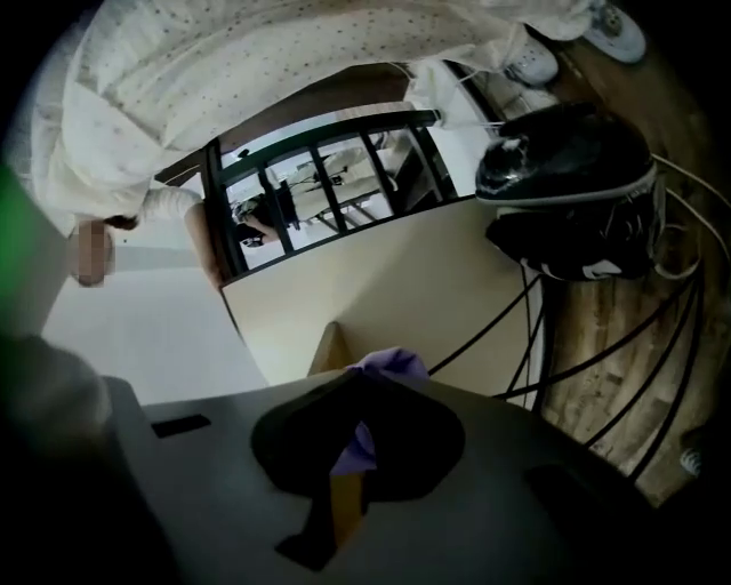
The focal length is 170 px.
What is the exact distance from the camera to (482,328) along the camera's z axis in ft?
1.47

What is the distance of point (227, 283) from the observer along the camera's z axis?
39.5 cm

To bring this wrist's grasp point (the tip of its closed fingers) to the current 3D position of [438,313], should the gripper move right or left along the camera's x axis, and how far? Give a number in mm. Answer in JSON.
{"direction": "right", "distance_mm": 203}

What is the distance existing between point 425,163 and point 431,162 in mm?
23

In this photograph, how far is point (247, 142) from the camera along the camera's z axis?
425mm

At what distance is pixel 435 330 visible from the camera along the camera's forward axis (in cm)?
44.0

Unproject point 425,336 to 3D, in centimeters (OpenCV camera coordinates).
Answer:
(16.5, 13.8, 44.0)

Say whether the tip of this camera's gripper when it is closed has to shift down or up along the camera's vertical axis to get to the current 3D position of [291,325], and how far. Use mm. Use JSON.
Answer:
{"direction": "down", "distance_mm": 50}

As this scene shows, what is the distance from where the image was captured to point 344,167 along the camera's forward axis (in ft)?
1.62

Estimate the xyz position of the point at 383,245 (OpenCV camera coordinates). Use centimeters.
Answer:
(4.5, -9.7, 40.8)

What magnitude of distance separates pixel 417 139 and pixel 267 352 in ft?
2.78

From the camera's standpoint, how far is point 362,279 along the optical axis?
1.361 ft

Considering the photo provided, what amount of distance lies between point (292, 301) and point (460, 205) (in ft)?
1.67

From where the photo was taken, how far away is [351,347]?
1.416 ft

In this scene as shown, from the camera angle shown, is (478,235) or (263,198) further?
(263,198)

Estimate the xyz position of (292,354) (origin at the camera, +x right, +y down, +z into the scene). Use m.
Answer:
(-0.193, 0.188, 0.428)

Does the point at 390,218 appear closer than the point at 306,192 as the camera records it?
Yes

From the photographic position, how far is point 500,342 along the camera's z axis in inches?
17.83

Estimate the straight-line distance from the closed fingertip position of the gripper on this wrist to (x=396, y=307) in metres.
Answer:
0.33

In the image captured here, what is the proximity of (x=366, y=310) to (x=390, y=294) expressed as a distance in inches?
2.81

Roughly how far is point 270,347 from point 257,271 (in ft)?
0.69

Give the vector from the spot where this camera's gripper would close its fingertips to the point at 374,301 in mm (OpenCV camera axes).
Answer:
(31, -14, 315)

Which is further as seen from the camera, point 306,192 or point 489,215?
point 306,192

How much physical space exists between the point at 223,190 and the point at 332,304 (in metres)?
0.55

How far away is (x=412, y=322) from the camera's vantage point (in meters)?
0.43
